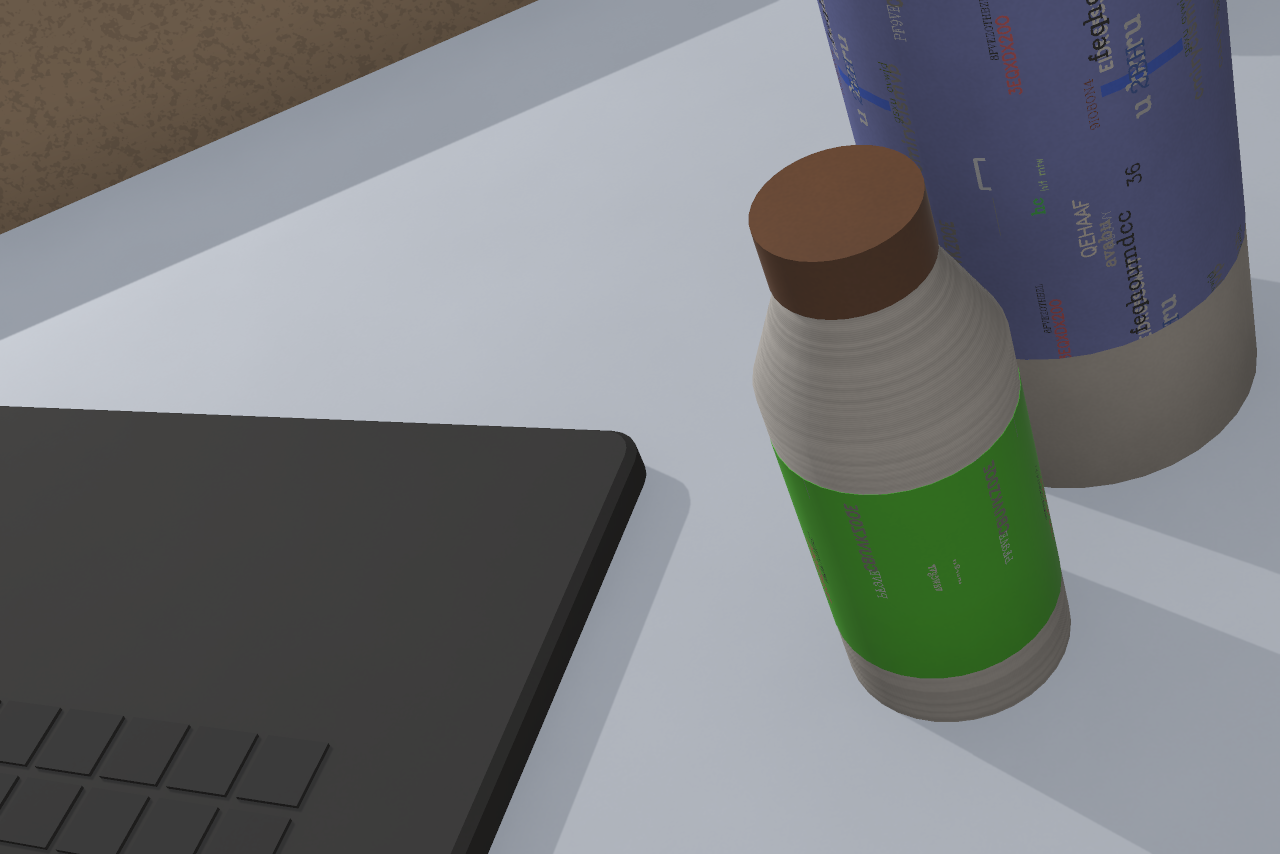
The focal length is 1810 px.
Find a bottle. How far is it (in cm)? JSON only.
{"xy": [904, 440], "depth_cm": 30.9}
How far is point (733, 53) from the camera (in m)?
0.56
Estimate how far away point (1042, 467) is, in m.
0.40
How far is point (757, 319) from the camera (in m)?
0.47
